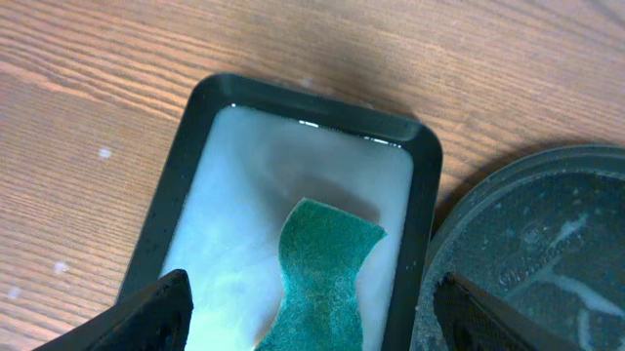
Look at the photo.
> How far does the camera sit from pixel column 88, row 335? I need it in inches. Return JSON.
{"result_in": 2.3}
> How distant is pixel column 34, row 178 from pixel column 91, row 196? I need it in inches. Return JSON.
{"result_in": 1.8}
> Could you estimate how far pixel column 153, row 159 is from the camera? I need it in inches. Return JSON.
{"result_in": 10.0}
